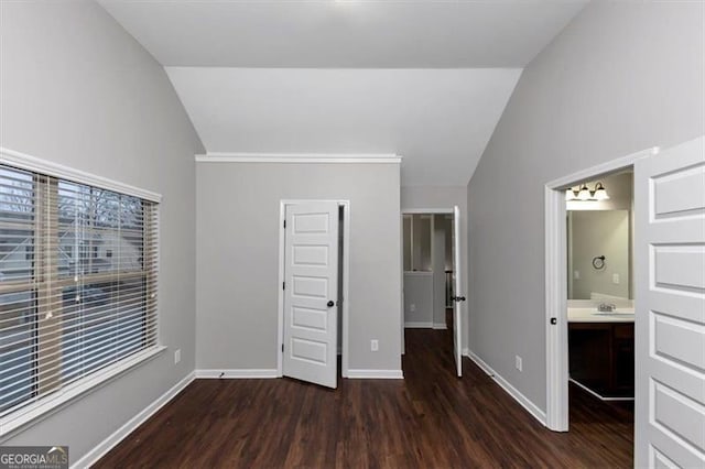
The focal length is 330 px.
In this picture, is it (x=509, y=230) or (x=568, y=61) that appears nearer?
(x=568, y=61)

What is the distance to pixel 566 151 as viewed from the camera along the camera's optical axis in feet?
8.14

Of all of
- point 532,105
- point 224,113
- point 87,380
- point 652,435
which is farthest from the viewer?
point 224,113

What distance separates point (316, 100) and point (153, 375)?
3046mm

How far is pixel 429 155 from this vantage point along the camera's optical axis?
407 cm

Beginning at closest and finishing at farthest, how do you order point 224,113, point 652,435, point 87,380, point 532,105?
point 652,435, point 87,380, point 532,105, point 224,113

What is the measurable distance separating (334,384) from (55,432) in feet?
7.22

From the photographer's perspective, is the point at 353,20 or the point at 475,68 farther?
the point at 475,68

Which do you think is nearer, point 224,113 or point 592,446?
point 592,446

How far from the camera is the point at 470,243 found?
4465 mm

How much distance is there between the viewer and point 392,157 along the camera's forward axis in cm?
383

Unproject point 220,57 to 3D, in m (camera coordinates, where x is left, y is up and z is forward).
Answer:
(1.17, 1.57, 2.90)

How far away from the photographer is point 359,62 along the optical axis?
9.74ft

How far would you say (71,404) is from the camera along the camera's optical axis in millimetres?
2035

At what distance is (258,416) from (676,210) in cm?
321

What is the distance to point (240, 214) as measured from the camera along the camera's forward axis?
12.5 feet

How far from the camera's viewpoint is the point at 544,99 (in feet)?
9.05

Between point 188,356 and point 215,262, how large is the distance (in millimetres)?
1052

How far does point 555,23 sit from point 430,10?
99cm

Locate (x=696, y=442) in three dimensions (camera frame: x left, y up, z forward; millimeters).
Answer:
(-1563, -943, 1479)

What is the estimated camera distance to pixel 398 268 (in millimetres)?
3814

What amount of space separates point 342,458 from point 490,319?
2343 millimetres

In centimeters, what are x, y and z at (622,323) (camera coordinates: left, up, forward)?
(-258, -85, 311)
